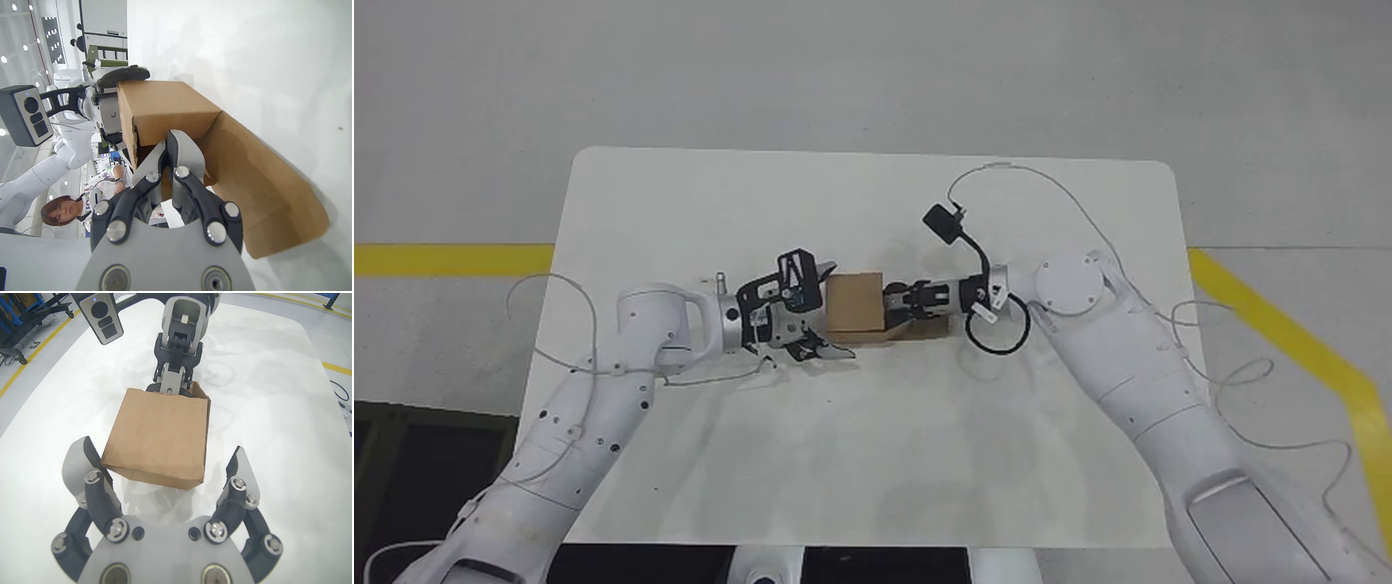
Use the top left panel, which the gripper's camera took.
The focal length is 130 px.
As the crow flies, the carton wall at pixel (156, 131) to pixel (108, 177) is 1.034 metres.
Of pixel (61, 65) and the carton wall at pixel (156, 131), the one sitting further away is pixel (61, 65).
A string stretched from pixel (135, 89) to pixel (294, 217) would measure 0.153 metres.
